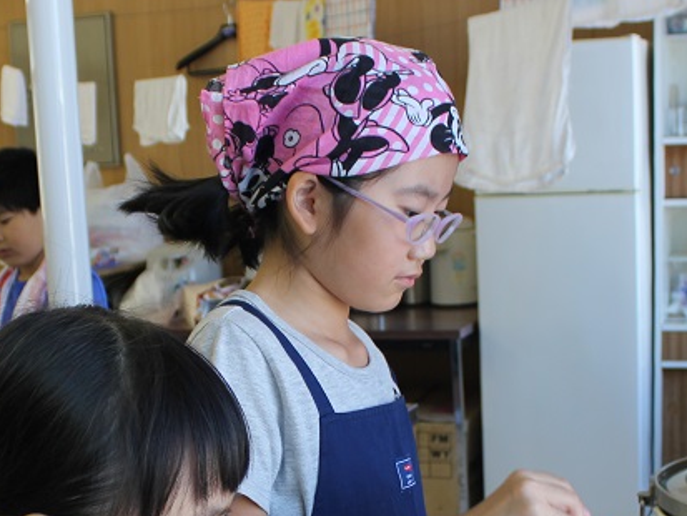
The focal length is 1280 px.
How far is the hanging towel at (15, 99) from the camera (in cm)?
565.2
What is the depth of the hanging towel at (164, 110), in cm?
543.4
